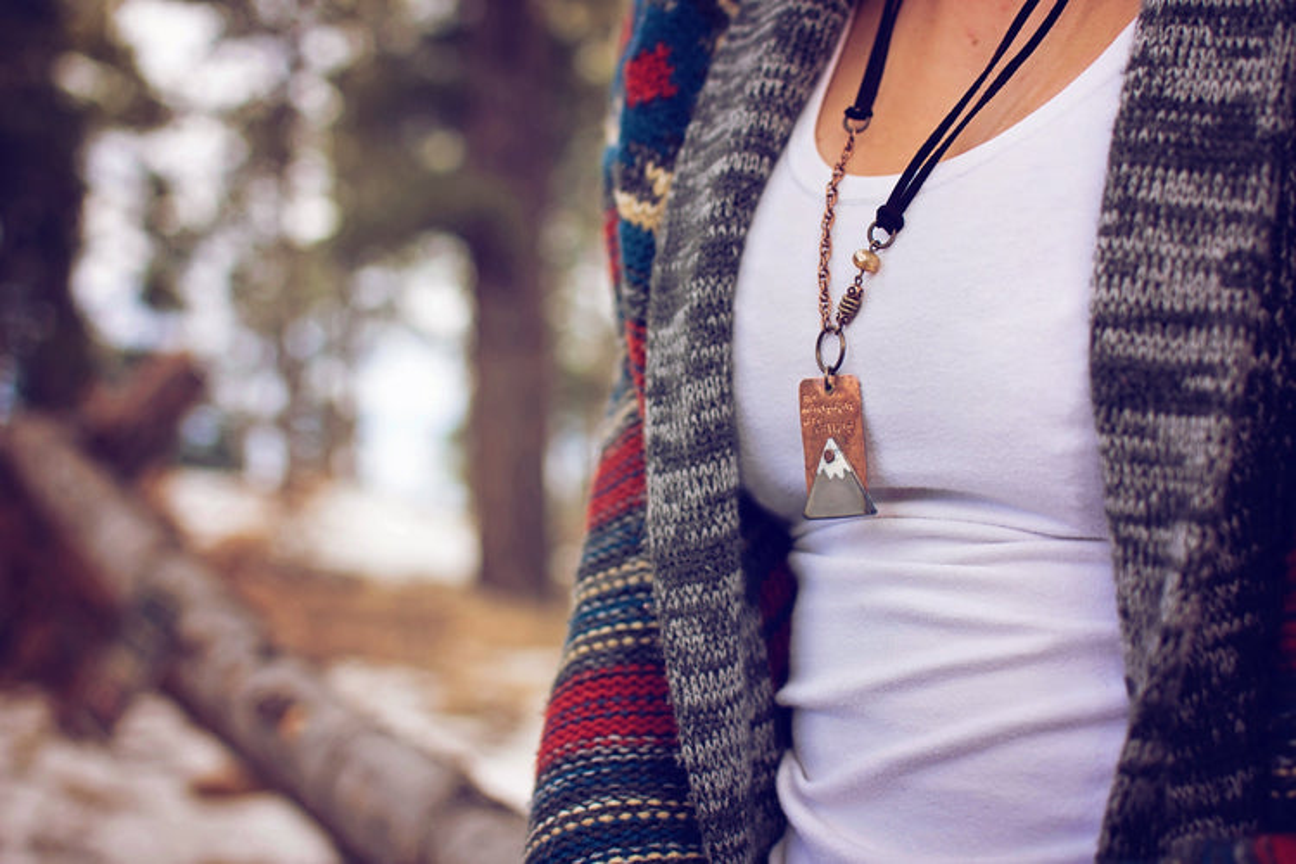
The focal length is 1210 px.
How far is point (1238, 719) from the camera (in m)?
0.464
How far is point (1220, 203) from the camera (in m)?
0.464
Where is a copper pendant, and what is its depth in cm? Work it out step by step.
Position in the image: (835, 448)
Endpoints: (828, 375), (838, 517)
Apparent size = √((838 - 828)² + (517 - 375)²) = 142 px
Real size ≈ 6.5 cm
Distance = focal length · real size / apparent size = 1210 · 6.5 / 142 = 55.4 cm
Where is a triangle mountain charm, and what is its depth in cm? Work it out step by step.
Position in the image: (837, 488)
Endpoints: (825, 444), (845, 515)
Apparent size = √((845 - 825)² + (515 - 444)²) = 74 px
Real size ≈ 3.3 cm
Distance = focal length · real size / apparent size = 1210 · 3.3 / 74 = 54.0 cm
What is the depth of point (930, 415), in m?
0.534
